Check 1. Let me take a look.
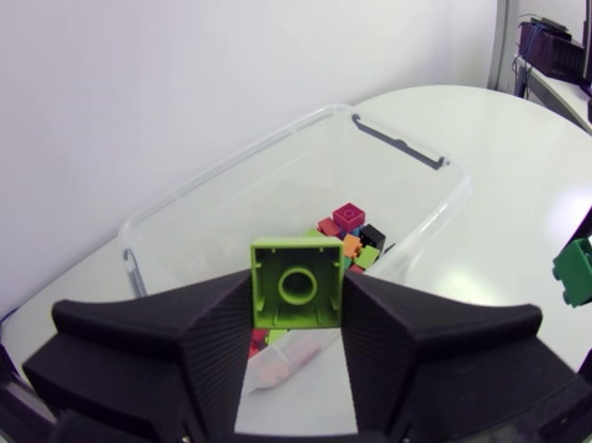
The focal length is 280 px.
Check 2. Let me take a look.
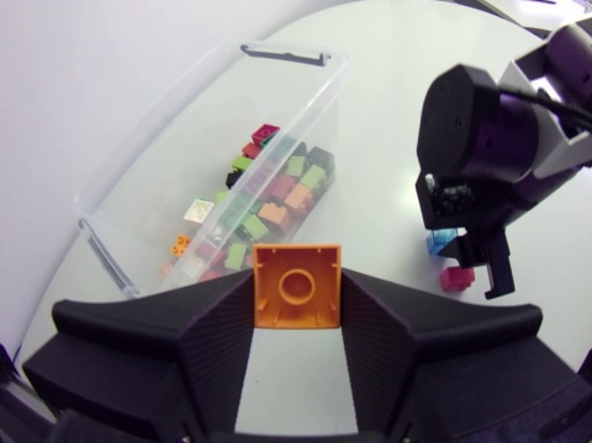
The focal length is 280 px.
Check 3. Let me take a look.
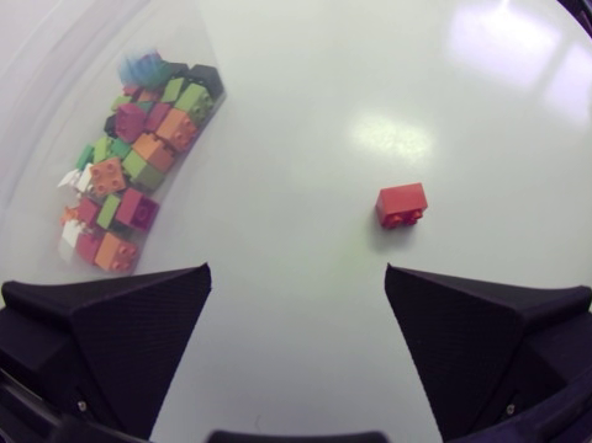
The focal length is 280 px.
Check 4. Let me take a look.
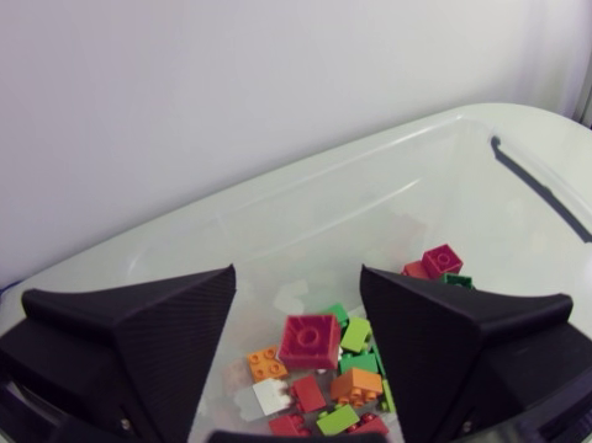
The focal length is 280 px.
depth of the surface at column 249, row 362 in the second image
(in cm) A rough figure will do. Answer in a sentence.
Along the camera's viewing axis, the surface at column 249, row 362 in the second image is 30 centimetres out.
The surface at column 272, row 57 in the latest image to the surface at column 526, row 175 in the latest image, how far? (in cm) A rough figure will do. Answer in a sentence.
The distance of the surface at column 272, row 57 in the latest image from the surface at column 526, row 175 in the latest image is about 33 centimetres.
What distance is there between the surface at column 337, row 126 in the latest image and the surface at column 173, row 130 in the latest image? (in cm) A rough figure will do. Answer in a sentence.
The real-world distance between the surface at column 337, row 126 in the latest image and the surface at column 173, row 130 in the latest image is approximately 27 centimetres.
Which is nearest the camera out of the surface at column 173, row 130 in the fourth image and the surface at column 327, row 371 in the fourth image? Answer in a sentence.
Weighing the surface at column 173, row 130 in the fourth image against the surface at column 327, row 371 in the fourth image for camera distance, the nearer is the surface at column 327, row 371 in the fourth image.
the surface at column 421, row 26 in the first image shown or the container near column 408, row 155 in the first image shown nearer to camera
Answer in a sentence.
Between the container near column 408, row 155 in the first image shown and the surface at column 421, row 26 in the first image shown, the nearer to the camera turns out to be the container near column 408, row 155 in the first image shown.
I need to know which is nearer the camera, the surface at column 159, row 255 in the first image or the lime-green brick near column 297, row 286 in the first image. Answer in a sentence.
Comparing the surface at column 159, row 255 in the first image and the lime-green brick near column 297, row 286 in the first image, the smaller distance from the camera belongs to the lime-green brick near column 297, row 286 in the first image.
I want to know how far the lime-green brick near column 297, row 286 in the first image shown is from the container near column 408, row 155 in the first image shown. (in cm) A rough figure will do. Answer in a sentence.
The distance separating the lime-green brick near column 297, row 286 in the first image shown and the container near column 408, row 155 in the first image shown is roughly 22 centimetres.
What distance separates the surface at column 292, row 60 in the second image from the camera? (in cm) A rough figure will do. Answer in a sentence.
The camera depth at the surface at column 292, row 60 in the second image is 27 centimetres.
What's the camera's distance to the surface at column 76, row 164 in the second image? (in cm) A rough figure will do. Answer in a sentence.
The z-distance from the camera to the surface at column 76, row 164 in the second image is 40 centimetres.
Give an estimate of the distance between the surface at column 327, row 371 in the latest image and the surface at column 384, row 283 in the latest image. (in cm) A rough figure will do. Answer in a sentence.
The Euclidean distance from the surface at column 327, row 371 in the latest image to the surface at column 384, row 283 in the latest image measures 18 centimetres.
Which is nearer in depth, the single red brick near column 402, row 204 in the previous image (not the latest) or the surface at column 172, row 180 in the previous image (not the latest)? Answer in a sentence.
Between the single red brick near column 402, row 204 in the previous image (not the latest) and the surface at column 172, row 180 in the previous image (not the latest), the one that comes first in depth is the single red brick near column 402, row 204 in the previous image (not the latest).
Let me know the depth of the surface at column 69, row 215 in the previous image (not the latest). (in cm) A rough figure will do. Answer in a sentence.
The surface at column 69, row 215 in the previous image (not the latest) sits 15 centimetres from the camera.
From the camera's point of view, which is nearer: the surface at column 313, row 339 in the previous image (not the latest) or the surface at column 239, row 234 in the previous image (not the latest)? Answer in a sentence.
The surface at column 313, row 339 in the previous image (not the latest) and the surface at column 239, row 234 in the previous image (not the latest) differ in depth, and the closer of them is the surface at column 313, row 339 in the previous image (not the latest).
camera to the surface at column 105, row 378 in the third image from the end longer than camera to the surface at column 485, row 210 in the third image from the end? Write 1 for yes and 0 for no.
0
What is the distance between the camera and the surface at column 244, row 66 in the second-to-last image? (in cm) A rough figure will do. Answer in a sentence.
Relative to the camera, the surface at column 244, row 66 in the second-to-last image sits at a depth of 28 centimetres.
